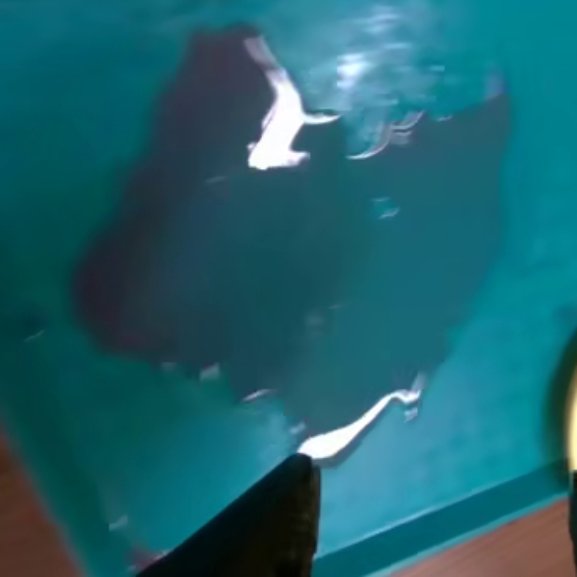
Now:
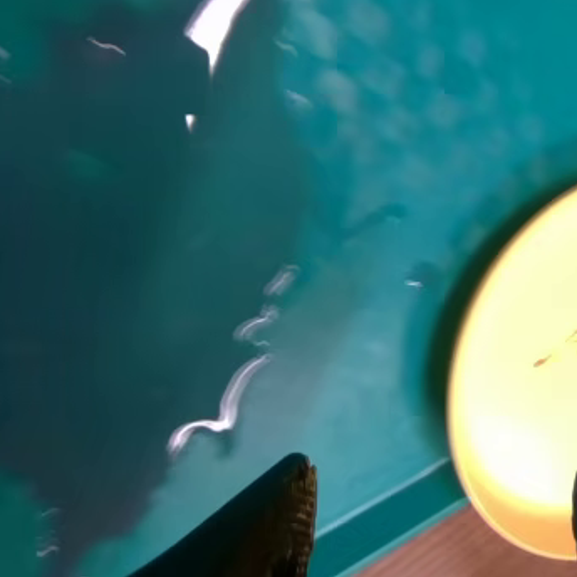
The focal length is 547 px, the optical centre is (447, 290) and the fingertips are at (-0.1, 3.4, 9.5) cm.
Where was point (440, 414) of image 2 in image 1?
[559, 420]
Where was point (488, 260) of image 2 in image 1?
out of view
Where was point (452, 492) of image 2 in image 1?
[556, 485]
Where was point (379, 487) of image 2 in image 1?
[506, 470]
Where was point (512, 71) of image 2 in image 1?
out of view
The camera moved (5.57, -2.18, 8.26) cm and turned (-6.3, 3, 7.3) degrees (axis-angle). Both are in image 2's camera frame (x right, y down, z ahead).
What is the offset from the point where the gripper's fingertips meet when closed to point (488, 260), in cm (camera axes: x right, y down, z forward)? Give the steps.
Same point in image 1: out of view, so can't triangulate
Depth by eye ~ 22.9 cm
Right of the camera = (x - centre x) * depth / focal length = (488 - 447) * 22.9 / 547 = 1.7 cm
Down from the camera = (y - centre y) * depth / focal length = (260 - 290) * 22.9 / 547 = -1.3 cm
From the fingertips = (right, down, depth) - fingertips = (1.7, -1.3, 22.9) - (-0.1, 3.4, 9.5) = (1.8, -4.7, 13.4) cm
Between the fingers? no
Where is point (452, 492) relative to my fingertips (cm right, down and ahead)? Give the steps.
Same point in image 1: (556, 485)
Lens distortion: small
Without the rotation = (556, 485) rotated by (6.3, -3, -7.3) degrees = (543, 405)
Disparity in x = 543 - 452 = 91 px
Pixels from centre = 543 - 447 = 96 px
Depth = (focal length * move right - pixels from centre * move ahead) / disparity = (547 * 5.57 - 96 * 8.26) / 91 = (3046.79 - 792.96) / 91 = 2253.83 / 91 = 24.8 cm
Right of the camera = (x - centre x) * depth / focal length = (452 - 447) * 24.8 / 547 = 0.2 cm
Down from the camera = (y - centre y) * depth / focal length = (492 - 290) * 24.8 / 547 = 9.2 cm
From the fingertips = (right, down, depth) - fingertips = (0.2, 9.2, 24.8) - (-0.1, 3.4, 9.5) = (0.3, 5.8, 15.3) cm
Between the fingers? no
